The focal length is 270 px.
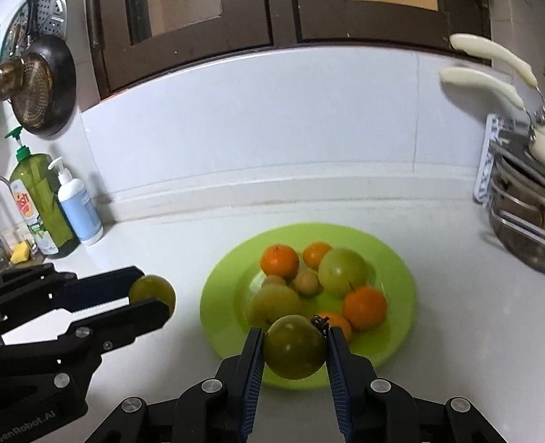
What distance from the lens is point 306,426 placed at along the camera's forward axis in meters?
0.164

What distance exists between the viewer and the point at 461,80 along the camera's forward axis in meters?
0.277

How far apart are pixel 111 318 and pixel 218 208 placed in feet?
1.249

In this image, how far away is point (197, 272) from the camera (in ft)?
1.122

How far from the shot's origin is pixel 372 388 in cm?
6.6

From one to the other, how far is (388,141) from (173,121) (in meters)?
0.348

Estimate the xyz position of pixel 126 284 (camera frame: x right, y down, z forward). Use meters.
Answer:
(-0.088, 0.035, 0.143)

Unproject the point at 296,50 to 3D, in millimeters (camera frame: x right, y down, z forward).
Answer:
(29, -252, 338)

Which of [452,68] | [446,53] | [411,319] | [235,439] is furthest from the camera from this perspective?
[446,53]

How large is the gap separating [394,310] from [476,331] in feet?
0.319

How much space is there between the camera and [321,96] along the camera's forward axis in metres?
0.371

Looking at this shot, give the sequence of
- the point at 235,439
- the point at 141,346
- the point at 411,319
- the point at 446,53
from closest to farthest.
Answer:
the point at 235,439 → the point at 411,319 → the point at 141,346 → the point at 446,53

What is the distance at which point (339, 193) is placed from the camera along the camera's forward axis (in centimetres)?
43.7

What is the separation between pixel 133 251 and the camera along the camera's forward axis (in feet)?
1.357

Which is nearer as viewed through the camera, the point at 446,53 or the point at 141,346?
the point at 141,346

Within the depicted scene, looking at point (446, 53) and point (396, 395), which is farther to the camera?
point (446, 53)

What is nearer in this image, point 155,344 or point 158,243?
point 155,344

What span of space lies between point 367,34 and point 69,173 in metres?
0.582

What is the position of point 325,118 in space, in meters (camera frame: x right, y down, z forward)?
(0.077, -0.159, 0.389)

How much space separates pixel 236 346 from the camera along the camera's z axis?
22.2 centimetres

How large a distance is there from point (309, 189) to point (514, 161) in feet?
1.072

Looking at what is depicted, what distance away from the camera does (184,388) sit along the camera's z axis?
0.204 metres

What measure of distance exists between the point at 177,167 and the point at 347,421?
470 millimetres
